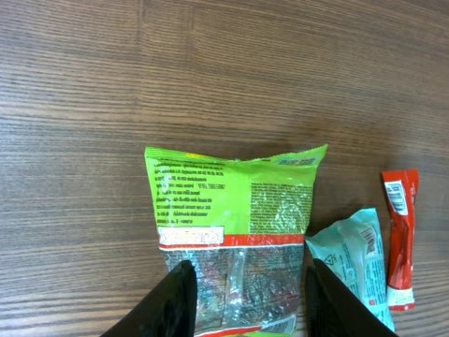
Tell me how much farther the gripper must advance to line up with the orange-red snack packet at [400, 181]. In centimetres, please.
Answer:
Approximately 18.2 cm.
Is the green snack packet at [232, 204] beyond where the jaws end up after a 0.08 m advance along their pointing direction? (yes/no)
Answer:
Yes.
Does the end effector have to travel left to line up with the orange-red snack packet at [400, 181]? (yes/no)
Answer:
No.
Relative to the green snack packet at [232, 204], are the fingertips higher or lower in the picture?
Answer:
Lower.
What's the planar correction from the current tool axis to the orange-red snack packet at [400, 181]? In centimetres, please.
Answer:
14.0 cm to the right, 6.4 cm down.
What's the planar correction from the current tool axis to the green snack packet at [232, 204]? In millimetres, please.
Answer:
15 mm to the left, 49 mm down.
